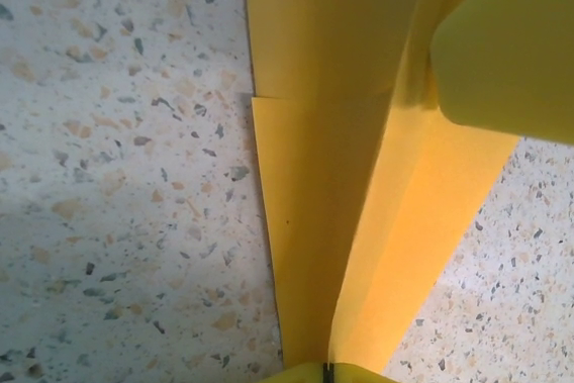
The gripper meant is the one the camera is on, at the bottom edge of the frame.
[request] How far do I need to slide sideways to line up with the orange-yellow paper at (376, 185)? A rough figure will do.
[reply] Something like 1 cm to the right.
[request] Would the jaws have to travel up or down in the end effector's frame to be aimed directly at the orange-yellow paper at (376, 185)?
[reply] Shift up.
